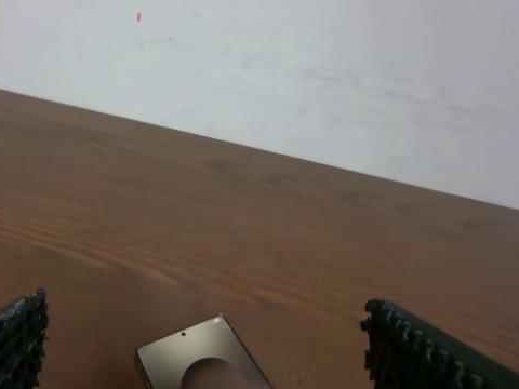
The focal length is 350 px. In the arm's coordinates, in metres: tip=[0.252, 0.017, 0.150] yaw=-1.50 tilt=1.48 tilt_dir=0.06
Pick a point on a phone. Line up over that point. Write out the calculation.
Phone: pixel (196, 360)
Spot straight below the gripper: below the picture
Gap right in the picture ≈ 0.017 m
Gap up in the picture ≈ 0.088 m
Picture right, in the arm's axes = (cos(yaw), sin(yaw)) = (cos(-1.50), sin(-1.50)) = (0.071, -0.997)
Picture up, in the arm's axes = (-sin(yaw), cos(yaw)) = (0.997, 0.071)
Move = gap right × picture right + gap up × picture up = 0.017 × (0.071, -0.997) + 0.088 × (0.997, 0.071) = (0.089, -0.011) m
Target = tip + move = (0.252, 0.017) + (0.089, -0.011) = (0.341, 0.006) m
Length of the move = √(0.089² + (-0.011)²) = 0.090 m
Lined up before moving (within 0.02 m)? 0.090 ≥ 0.02, so no
